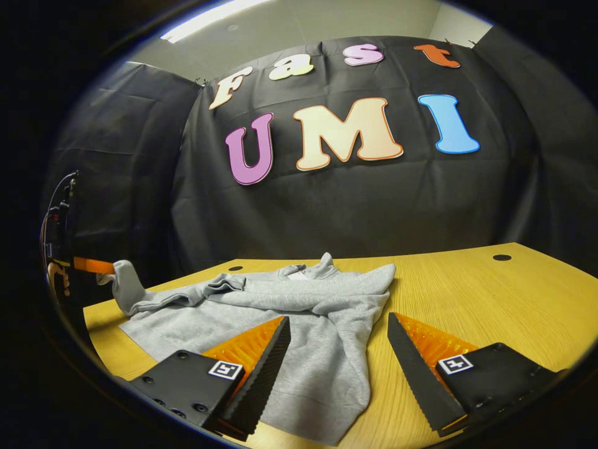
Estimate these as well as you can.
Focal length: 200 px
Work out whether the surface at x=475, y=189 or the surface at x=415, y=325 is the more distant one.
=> The more distant is the surface at x=475, y=189.
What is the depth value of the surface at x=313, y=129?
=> The surface at x=313, y=129 sits about 65.4 centimetres away.
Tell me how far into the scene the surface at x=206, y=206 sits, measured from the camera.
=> Maybe 94.6 centimetres.
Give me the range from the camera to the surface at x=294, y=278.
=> Roughly 47.3 centimetres.
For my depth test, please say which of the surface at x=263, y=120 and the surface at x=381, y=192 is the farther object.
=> The surface at x=263, y=120, it's more distant.
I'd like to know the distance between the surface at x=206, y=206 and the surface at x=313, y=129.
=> Around 65.9 centimetres, point to point.
